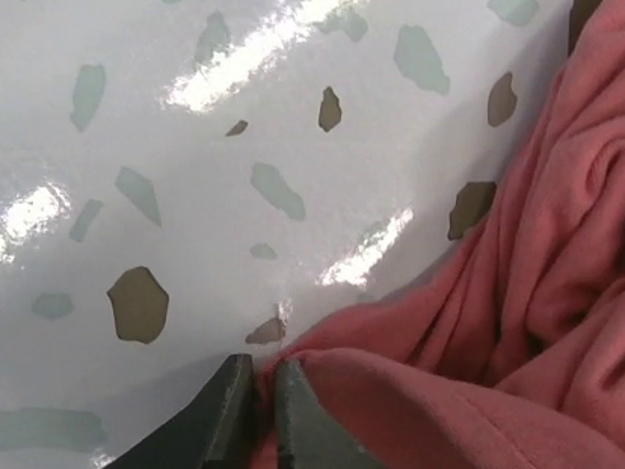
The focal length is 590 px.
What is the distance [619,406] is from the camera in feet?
0.377

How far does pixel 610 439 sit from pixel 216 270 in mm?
94

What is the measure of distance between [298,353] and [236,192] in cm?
4.4

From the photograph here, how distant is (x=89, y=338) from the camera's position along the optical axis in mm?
139

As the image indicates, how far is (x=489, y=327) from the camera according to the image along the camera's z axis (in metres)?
0.152

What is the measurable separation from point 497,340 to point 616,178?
0.162 ft

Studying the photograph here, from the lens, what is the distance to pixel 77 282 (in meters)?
0.137

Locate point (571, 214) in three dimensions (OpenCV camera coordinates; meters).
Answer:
(0.057, -0.004, 0.132)

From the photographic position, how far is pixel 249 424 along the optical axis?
4.01 inches

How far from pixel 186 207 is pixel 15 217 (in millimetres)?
38

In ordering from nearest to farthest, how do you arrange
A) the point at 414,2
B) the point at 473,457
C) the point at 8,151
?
1. the point at 473,457
2. the point at 8,151
3. the point at 414,2

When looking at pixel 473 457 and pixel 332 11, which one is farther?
pixel 332 11

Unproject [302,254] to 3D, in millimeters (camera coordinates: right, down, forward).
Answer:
(-3, 5, 151)

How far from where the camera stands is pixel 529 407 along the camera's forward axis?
116 millimetres

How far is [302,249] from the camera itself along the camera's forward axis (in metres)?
0.151

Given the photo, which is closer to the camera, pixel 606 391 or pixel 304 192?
pixel 606 391

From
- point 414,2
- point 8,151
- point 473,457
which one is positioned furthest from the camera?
point 414,2

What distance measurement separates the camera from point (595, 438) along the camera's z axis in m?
0.109

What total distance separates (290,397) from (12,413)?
7.4cm

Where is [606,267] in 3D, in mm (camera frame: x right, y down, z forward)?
(65, 8, 132)

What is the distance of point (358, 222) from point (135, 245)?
0.185 ft

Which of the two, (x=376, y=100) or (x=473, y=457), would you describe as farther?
(x=376, y=100)

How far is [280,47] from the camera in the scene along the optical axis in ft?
0.469
